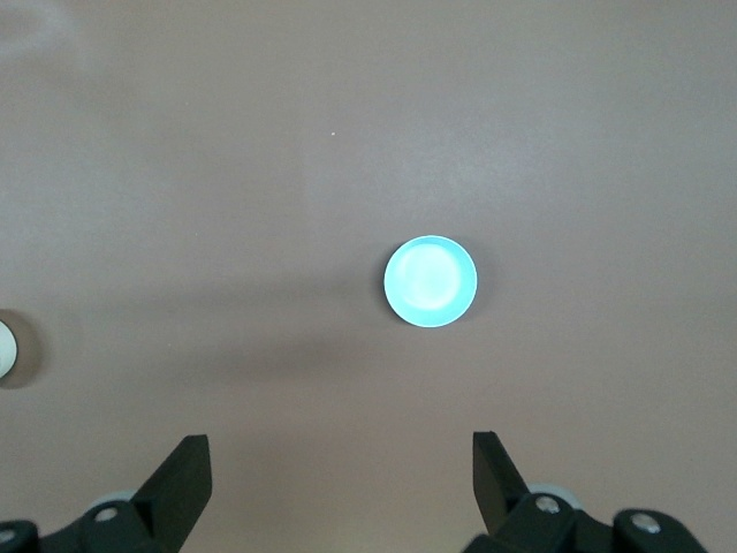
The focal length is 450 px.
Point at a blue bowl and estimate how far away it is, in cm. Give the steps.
Location: (430, 282)
Edges: (384, 281), (477, 281)
Span in the image = 477 - 384 = 93 px
Actual span ≈ 12.3 cm
Depth = focal length · actual span / span in the image = 450 · 12.3 / 93 = 59.5 cm
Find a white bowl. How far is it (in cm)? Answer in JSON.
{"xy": [6, 349], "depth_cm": 61.2}
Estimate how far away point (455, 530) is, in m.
0.670
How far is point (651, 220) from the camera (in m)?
0.598
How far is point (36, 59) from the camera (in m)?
0.590
